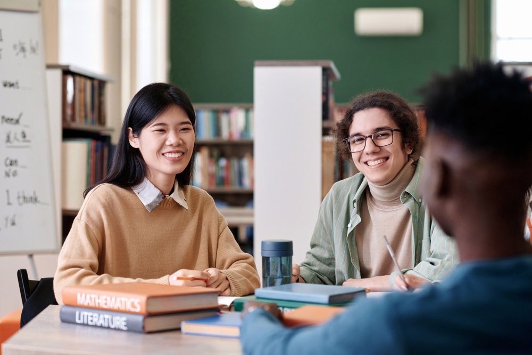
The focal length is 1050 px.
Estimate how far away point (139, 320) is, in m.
2.01
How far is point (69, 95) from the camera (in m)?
4.25
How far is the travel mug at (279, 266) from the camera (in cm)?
228.8
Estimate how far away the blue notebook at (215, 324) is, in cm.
198.6
